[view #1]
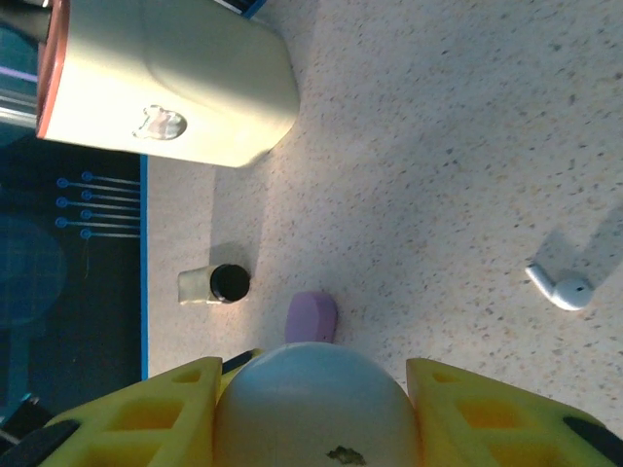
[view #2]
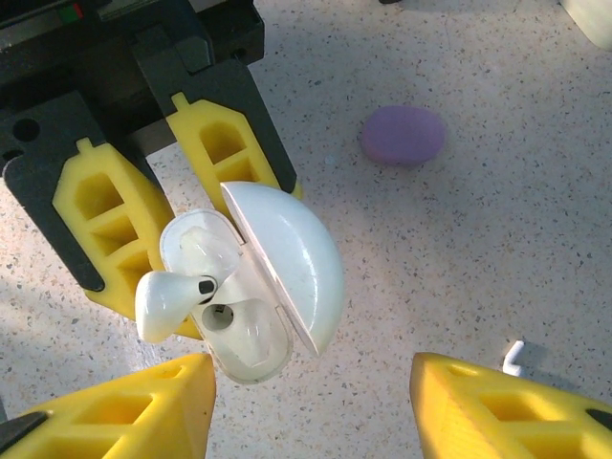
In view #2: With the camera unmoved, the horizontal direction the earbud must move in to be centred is right.
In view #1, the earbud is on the right.
